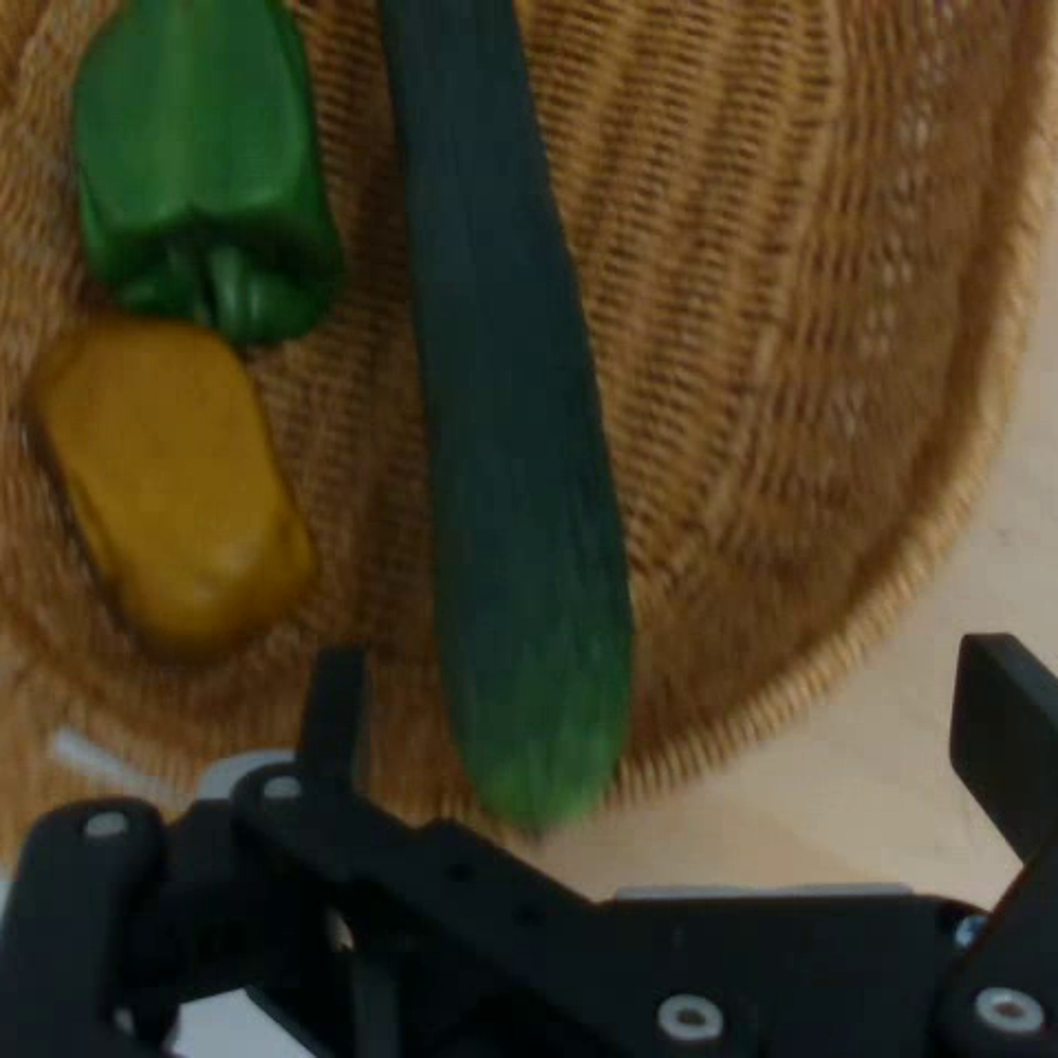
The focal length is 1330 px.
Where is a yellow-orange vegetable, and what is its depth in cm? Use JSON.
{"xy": [173, 488], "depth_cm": 30.6}
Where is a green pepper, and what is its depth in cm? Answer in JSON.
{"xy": [203, 166], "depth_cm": 32.1}
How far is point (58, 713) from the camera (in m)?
0.27
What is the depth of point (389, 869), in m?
0.12
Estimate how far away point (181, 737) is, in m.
0.29
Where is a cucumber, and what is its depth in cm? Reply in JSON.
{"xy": [508, 419], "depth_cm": 27.4}
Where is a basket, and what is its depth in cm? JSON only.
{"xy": [796, 331], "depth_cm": 35.8}
